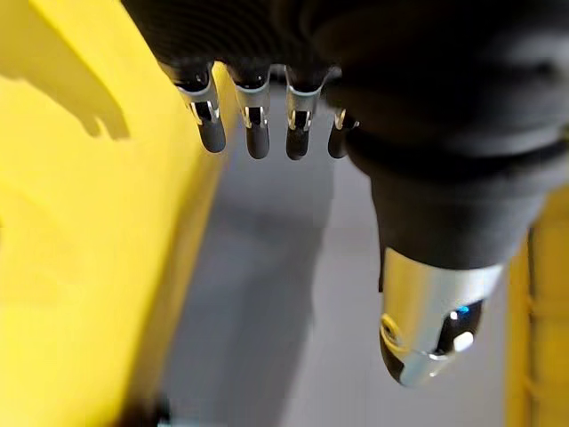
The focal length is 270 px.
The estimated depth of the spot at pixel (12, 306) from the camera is 12.5cm.
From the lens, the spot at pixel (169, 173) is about 24.4cm away.
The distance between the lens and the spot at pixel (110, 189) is 17.7cm.
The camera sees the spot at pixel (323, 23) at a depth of 5.4cm.
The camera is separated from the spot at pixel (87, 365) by 18.8cm.
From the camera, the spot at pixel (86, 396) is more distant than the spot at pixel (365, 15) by 14.5cm.
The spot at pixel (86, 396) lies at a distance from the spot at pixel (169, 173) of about 18.1cm.
